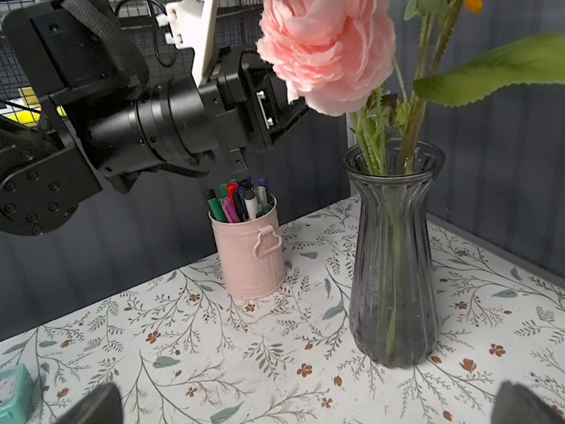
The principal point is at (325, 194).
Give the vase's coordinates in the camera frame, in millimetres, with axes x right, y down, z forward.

(80, 106, 388)

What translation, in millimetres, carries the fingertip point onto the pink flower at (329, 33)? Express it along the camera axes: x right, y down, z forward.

(6, -121, 92)

